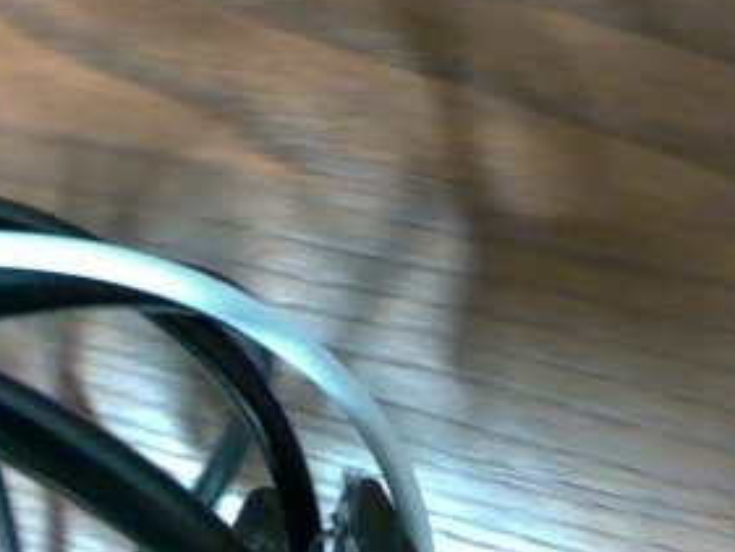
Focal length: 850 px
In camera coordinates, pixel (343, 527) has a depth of 82 mm.
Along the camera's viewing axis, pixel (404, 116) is 134 mm out.
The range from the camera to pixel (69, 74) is 145 mm.
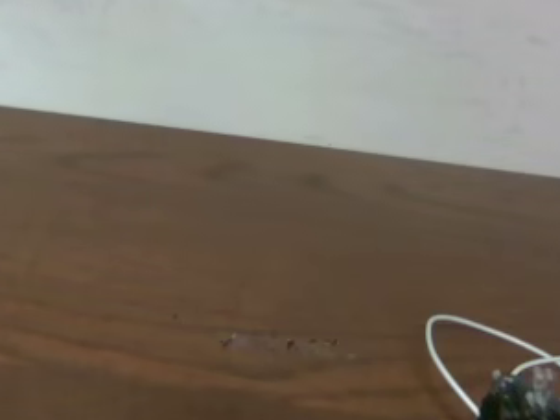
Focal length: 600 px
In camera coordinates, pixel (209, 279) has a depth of 404 mm.
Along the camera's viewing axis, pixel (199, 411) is 304 mm out.
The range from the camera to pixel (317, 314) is 396 mm.
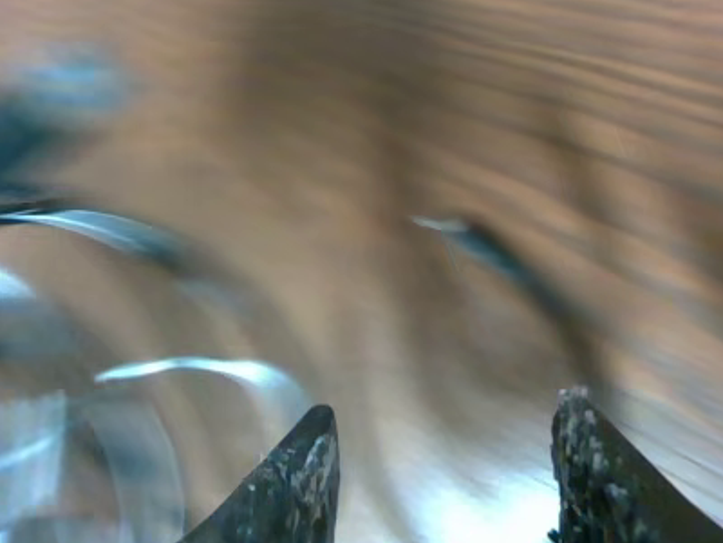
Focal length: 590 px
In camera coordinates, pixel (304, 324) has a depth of 231 mm.
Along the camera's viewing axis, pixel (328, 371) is 221 mm out.
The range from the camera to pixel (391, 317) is 207 mm.
